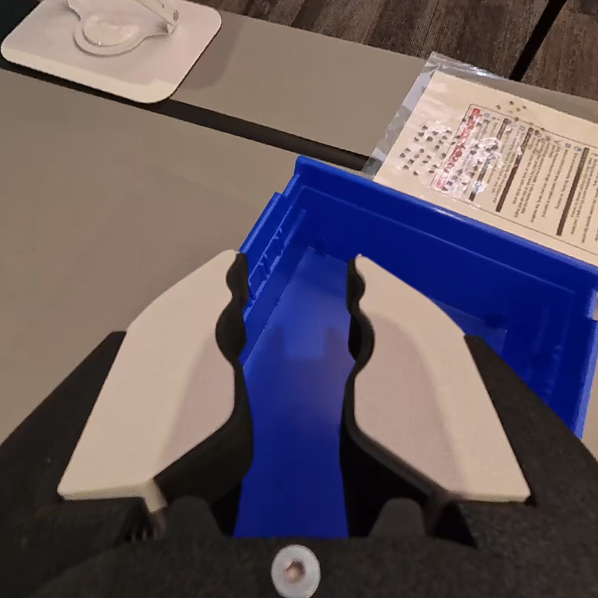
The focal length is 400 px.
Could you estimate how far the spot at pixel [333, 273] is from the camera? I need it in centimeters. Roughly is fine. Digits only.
36
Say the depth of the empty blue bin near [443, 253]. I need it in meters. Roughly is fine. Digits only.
0.29
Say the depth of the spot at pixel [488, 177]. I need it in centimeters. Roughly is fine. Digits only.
40
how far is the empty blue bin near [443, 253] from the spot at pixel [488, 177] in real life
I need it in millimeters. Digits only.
157
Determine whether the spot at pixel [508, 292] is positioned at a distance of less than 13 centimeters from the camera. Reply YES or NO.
NO
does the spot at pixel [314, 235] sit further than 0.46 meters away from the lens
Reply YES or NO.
NO
